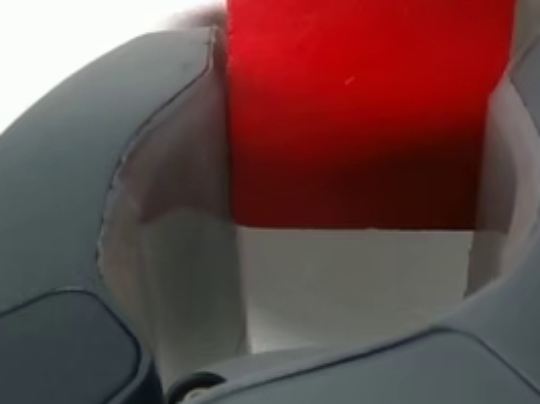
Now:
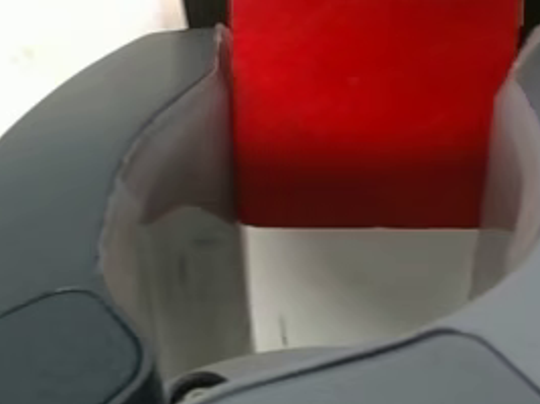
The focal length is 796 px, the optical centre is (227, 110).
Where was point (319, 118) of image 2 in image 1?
moved
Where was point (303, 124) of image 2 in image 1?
moved
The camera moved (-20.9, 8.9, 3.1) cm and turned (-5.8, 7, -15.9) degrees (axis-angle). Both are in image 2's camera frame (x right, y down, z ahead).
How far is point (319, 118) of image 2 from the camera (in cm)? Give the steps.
Same point in image 1: it moved, so can't triangulate
Depth ≈ 11.5 cm
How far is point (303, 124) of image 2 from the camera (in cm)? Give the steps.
Same point in image 1: it moved, so can't triangulate
Depth ≈ 11.5 cm
